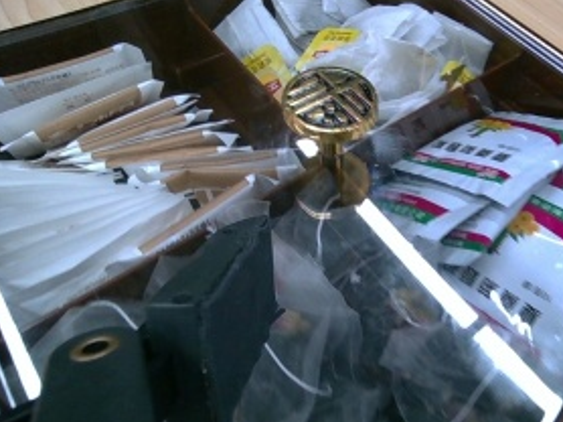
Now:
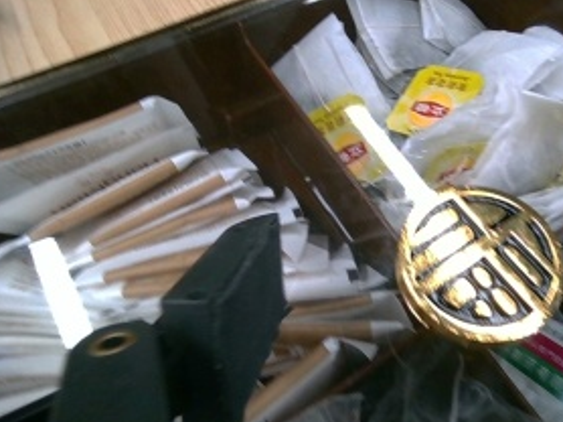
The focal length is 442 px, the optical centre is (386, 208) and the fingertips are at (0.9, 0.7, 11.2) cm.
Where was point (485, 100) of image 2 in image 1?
[357, 43]
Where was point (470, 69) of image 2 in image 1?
[353, 28]
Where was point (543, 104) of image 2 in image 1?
[400, 46]
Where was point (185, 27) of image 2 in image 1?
out of view
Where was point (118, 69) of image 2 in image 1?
[95, 23]
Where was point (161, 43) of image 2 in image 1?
[127, 6]
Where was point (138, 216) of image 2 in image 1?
[112, 124]
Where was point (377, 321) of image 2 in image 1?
[280, 165]
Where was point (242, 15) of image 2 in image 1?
out of view
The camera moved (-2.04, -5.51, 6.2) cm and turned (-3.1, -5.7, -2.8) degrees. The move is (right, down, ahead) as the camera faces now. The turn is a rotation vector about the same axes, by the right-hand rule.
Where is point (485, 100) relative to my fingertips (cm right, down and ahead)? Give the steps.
Match in image 1: (357, 43)
Lens distortion: small
Without the rotation = (357, 43) rotated by (3.1, 5.7, 2.8) degrees = (410, 15)
Shift in y = 15 - 100 = -85 px
Pixels from centre = 15 - 208 = -193 px
Depth = (focal length * move down - pixels from centre * move ahead) / shift = (442 * (-5.51) - (-193) * 6.2) / (-85) = (-2435.42 - (-1196.6)) / (-85) = -1238.82 / (-85) = 14.6 cm
Right of the camera = (x - centre x) * depth / focal length = (485 - 386) * 14.6 / 442 = 3.3 cm
Down from the camera = (y - centre y) * depth / focal length = (100 - 208) * 14.6 / 442 = -3.6 cm
From the fingertips = (right, down, depth) - fingertips = (3.3, -3.6, 14.6) - (0.9, 0.7, 11.2) = (2.4, -4.3, 3.4) cm
Between the fingers? no
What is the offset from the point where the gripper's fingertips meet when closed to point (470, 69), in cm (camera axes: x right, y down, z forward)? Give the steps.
Match in image 1: (353, 28)
Lens distortion: small
Without the rotation = (353, 28) rotated by (3.1, 5.7, 2.8) degrees = (406, -1)
Shift in y = -1 - 69 = -70 px
Pixels from centre = -1 - 208 = -209 px
Depth = (focal length * move down - pixels from centre * move ahead) / shift = (442 * (-5.51) - (-209) * 6.2) / (-70) = (-2435.42 - (-1295.8)) / (-70) = -1139.62 / (-70) = 16.3 cm
Right of the camera = (x - centre x) * depth / focal length = (470 - 386) * 16.3 / 442 = 3.1 cm
Down from the camera = (y - centre y) * depth / focal length = (69 - 208) * 16.3 / 442 = -5.1 cm
From the fingertips = (right, down, depth) - fingertips = (3.1, -5.1, 16.3) - (0.9, 0.7, 11.2) = (2.2, -5.8, 5.1) cm
Between the fingers? no
